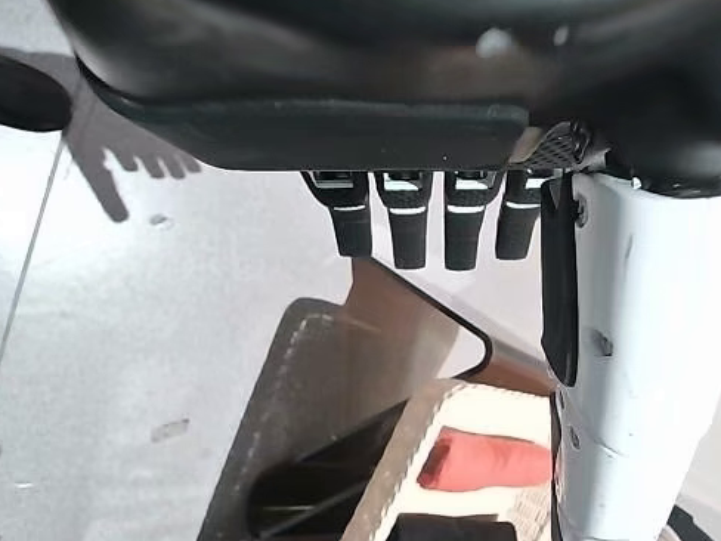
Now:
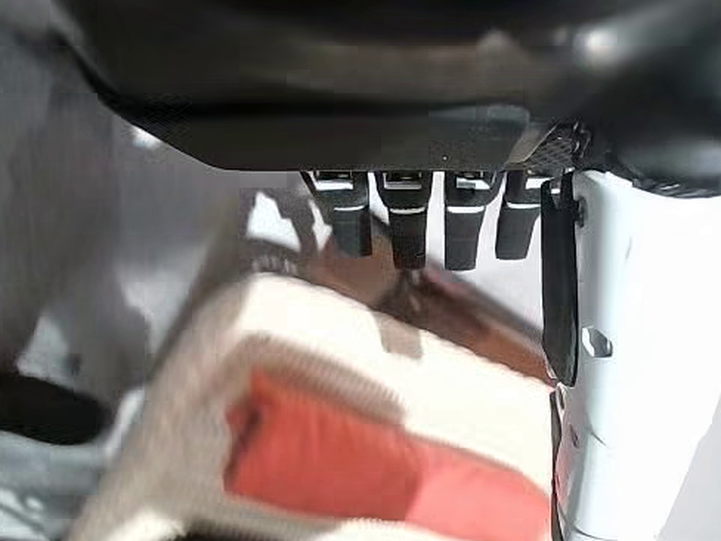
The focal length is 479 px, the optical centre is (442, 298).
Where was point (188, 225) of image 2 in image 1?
[258, 303]
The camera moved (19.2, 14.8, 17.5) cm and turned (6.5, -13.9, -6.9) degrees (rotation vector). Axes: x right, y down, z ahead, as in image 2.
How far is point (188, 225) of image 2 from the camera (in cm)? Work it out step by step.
Match in image 1: (258, 303)
Lens distortion: small
Without the rotation = (258, 303) rotated by (-6.5, 13.9, 6.9) degrees = (379, 342)
Shift in x = 379 - 188 = 191 px
Pixels from centre = 379 - 442 = -63 px
Depth = (focal length * move right - pixels from centre * move ahead) / shift = (479 * 19.2 - (-63) * 17.5) / 191 = (9196.8 - (-1102.5)) / 191 = 10299.3 / 191 = 53.9 cm
